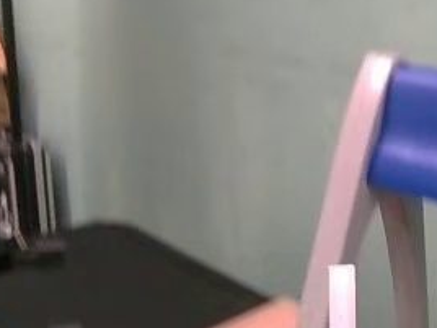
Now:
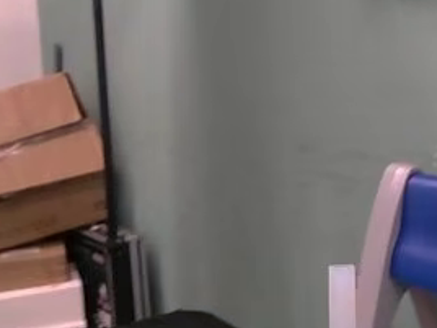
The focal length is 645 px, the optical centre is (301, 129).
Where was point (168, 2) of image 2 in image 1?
out of view
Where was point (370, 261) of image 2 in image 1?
[344, 167]
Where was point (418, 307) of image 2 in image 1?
[386, 219]
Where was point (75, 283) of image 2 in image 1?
out of view
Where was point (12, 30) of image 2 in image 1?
out of view
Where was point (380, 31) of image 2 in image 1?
out of view
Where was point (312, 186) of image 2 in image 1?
[238, 93]
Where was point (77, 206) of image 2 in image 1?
out of view
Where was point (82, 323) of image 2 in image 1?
out of view
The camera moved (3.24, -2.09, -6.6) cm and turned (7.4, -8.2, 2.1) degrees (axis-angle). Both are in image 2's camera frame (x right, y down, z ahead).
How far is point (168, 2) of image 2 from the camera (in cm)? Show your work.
Same point in image 1: out of view, so can't triangulate
Depth ≈ 156.5 cm
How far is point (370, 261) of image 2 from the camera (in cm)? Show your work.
Same point in image 1: (344, 167)
Lens distortion: small
Without the rotation = (344, 167) rotated by (-7.4, 8.2, -2.1) degrees = (443, 250)
Parallax in x = 443 - 370 = 73 px
Pixels from centre = 443 - 301 = 142 px
Depth = (focal length * move right - pixels from centre * move ahead) / parallax = (645 * 3.24 - 142 * (-6.6)) / 73 = (2089.8 - (-937.2)) / 73 = 3027 / 73 = 41.5 cm
